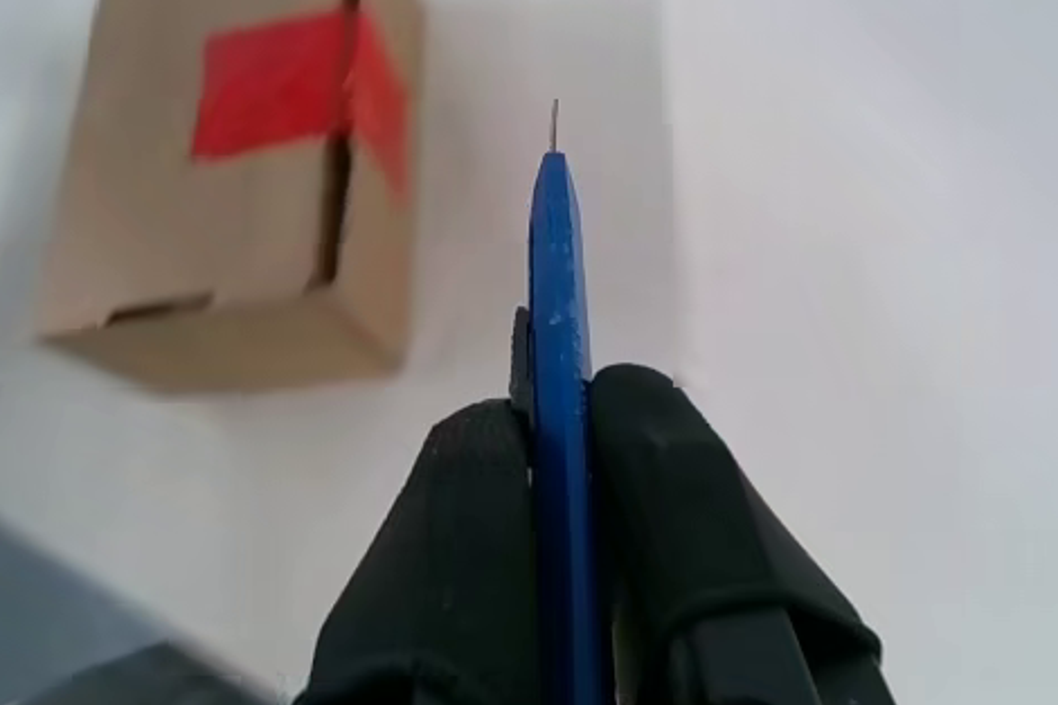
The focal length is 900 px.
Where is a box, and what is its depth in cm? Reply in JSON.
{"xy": [230, 248], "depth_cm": 23.9}
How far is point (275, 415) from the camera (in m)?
0.281
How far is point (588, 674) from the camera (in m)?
0.064
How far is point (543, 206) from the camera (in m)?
0.108
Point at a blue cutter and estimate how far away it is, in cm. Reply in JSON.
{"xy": [552, 329], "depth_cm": 9.1}
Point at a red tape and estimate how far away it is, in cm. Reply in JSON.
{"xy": [300, 79], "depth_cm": 25.3}
